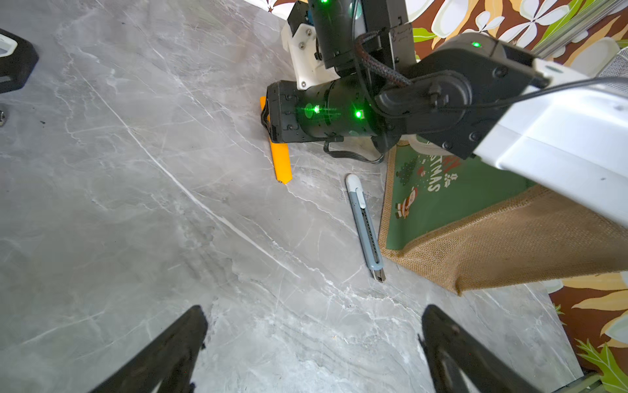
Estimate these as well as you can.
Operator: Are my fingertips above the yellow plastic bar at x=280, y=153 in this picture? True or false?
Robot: False
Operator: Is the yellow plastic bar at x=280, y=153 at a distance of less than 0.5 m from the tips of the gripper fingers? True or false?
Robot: True
